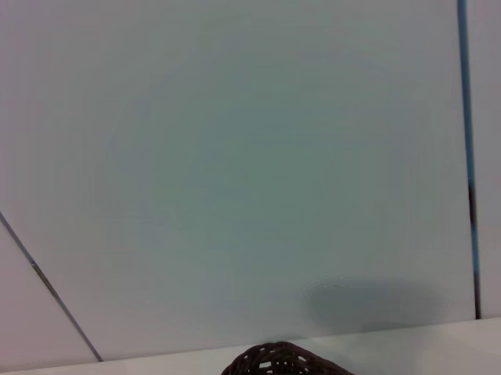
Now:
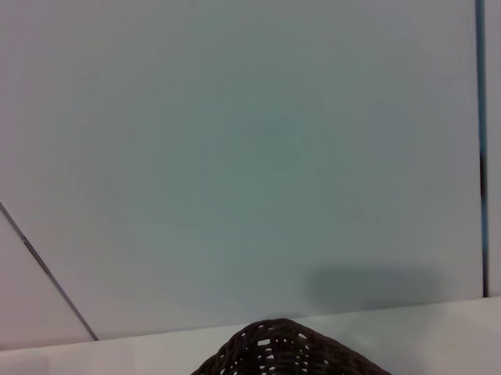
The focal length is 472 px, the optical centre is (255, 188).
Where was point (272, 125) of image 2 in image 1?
[269, 101]
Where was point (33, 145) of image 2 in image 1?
[37, 121]
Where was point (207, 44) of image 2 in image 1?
[206, 21]
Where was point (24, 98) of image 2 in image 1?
[28, 75]
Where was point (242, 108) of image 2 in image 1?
[240, 84]
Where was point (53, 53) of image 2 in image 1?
[56, 30]
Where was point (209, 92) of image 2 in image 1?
[208, 68]
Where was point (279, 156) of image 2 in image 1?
[276, 132]
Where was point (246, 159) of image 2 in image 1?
[244, 135]
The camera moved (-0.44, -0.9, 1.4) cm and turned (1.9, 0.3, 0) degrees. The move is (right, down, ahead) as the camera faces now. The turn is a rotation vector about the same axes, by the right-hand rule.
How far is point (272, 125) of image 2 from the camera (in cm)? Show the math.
In image 1: (269, 101)
Lens distortion: small
Without the rotation = (269, 101) rotated by (-1.9, -0.3, 0) degrees = (266, 117)
Disparity in y = 117 - 125 = -8 px, too small to triangulate
Depth by eye ≈ 42.7 cm
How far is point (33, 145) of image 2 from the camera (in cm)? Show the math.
In image 1: (37, 121)
Lens distortion: small
Without the rotation = (37, 121) rotated by (-1.9, -0.3, 0) degrees = (35, 137)
Disparity in y = 137 - 145 = -8 px, too small to triangulate
Depth by eye ≈ 45.6 cm
